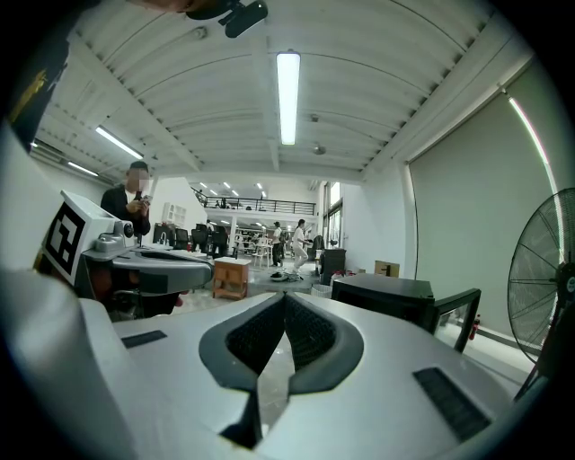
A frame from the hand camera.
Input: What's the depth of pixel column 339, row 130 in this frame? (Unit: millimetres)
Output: ~1712 mm.
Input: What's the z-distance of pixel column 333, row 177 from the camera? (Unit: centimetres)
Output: ~269.4 cm.
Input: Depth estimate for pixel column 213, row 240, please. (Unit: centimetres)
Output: ~299.7 cm.
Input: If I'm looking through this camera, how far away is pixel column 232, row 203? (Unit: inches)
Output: ~213.6 in.
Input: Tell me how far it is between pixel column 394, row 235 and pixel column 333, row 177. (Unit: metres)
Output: ~1.657 m.
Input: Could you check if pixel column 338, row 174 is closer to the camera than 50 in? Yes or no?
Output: No.
